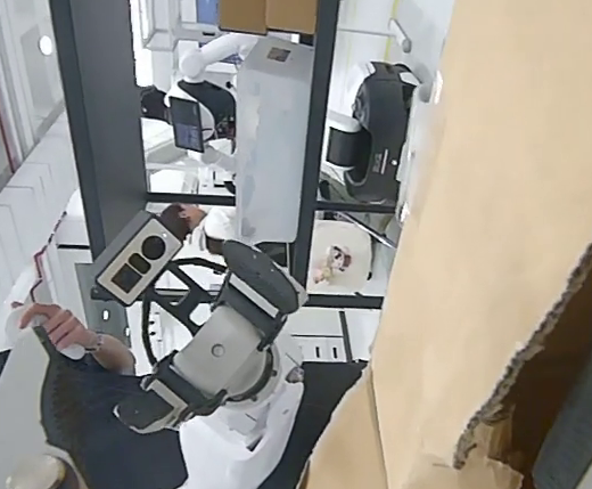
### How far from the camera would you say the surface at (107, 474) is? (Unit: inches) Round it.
35 inches.

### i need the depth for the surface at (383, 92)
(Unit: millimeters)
1879 millimeters.

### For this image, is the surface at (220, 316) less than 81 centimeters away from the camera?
Yes.

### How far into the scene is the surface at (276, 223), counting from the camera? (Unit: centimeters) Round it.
87 centimeters.

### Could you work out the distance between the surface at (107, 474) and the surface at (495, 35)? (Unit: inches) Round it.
36 inches.

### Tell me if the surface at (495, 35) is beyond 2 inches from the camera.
Yes.

